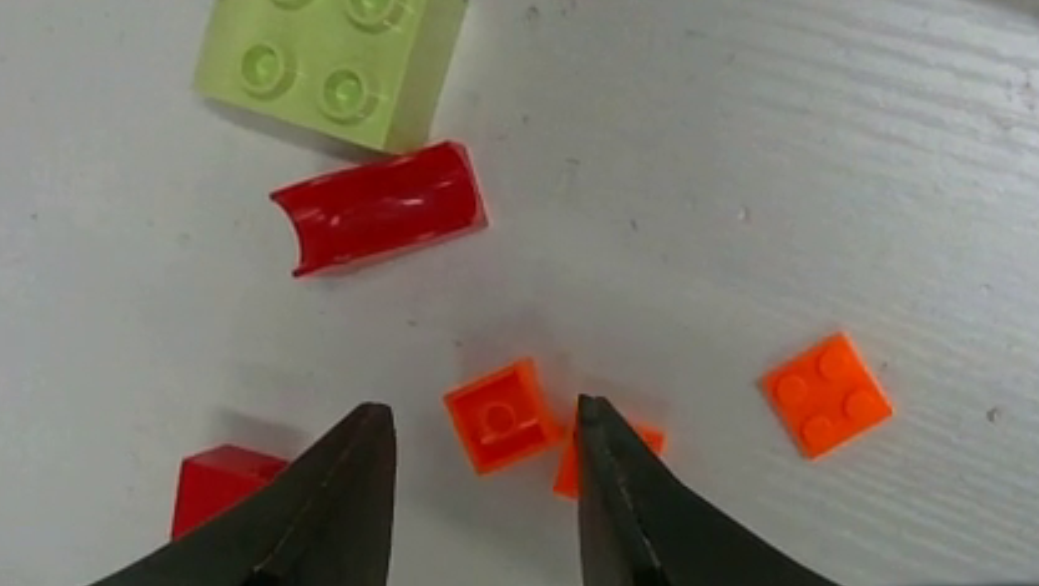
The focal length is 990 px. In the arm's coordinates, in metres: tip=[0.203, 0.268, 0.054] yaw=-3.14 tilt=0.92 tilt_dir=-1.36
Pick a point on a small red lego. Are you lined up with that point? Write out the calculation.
Small red lego: pixel (367, 213)
Going straight down, the gripper lands at: (527, 405)
Offset right in the picture ≈ -0.026 m
Offset up in the picture ≈ 0.034 m
Picture right, in the arm's axes = (cos(yaw), sin(yaw)) = (cos(-3.14), sin(-3.14)) = (-1.000, -0.002)
Picture up, in the arm's axes = (-sin(yaw), cos(yaw)) = (0.002, -1.000)
Move = offset right × picture right + offset up × picture up = -0.026 × (-1.000, -0.002) + 0.034 × (0.002, -1.000) = (0.026, -0.034) m
Target = tip + move = (0.203, 0.268) + (0.026, -0.034) = (0.229, 0.234) m
Length of the move = √(0.026² + (-0.034)²) = 0.043 m
Lined up (within 0.02 m)? 0.043 ≥ 0.02, so no
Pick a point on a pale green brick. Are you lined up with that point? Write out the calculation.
Pale green brick: pixel (332, 36)
Going straight down, the gripper lands at: (527, 405)
Offset right in the picture ≈ -0.029 m
Offset up in the picture ≈ 0.064 m
Picture right, in the arm's axes = (cos(yaw), sin(yaw)) = (cos(-3.14), sin(-3.14)) = (-1.000, -0.002)
Picture up, in the arm's axes = (-sin(yaw), cos(yaw)) = (0.002, -1.000)
Move = offset right × picture right + offset up × picture up = -0.029 × (-1.000, -0.002) + 0.064 × (0.002, -1.000) = (0.029, -0.064) m
Target = tip + move = (0.203, 0.268) + (0.029, -0.064) = (0.232, 0.204) m
Length of the move = √(0.029² + (-0.064)²) = 0.070 m
Lined up (within 0.02 m)? 0.070 ≥ 0.02, so no
